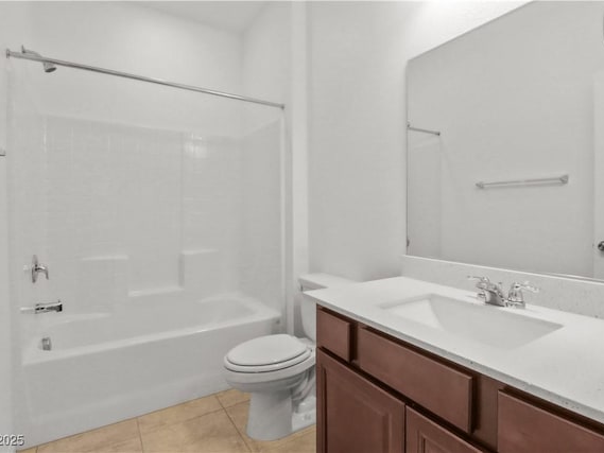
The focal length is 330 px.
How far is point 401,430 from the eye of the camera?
89 cm

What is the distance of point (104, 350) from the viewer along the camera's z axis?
1.76 metres

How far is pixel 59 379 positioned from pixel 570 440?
2030 millimetres

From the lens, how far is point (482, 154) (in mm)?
1299

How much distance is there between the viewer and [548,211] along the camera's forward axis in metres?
1.10

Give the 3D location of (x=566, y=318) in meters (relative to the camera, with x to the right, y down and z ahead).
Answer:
(0.76, 0.27, 0.95)

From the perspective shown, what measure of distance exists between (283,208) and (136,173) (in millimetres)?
1209

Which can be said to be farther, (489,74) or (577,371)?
(489,74)

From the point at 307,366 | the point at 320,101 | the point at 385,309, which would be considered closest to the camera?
the point at 385,309

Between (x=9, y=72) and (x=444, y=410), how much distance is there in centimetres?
228

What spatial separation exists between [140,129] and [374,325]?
245 centimetres

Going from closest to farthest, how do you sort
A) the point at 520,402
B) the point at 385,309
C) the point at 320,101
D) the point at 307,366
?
the point at 520,402 → the point at 385,309 → the point at 307,366 → the point at 320,101

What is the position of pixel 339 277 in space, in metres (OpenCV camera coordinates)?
(0.24, 0.32, 2.10)

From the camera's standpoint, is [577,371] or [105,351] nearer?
[577,371]

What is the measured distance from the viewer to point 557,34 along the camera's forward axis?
107cm

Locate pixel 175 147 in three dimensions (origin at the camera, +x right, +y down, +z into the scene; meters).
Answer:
(-1.05, -0.65, 2.76)

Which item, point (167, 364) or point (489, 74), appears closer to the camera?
point (489, 74)

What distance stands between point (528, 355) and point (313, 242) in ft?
5.56

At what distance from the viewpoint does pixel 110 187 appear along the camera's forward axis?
8.20 feet

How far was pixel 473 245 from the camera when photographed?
4.35 feet

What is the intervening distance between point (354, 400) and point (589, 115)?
1.15 meters

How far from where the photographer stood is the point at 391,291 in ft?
4.28

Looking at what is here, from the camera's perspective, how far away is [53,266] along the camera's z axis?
2280 millimetres
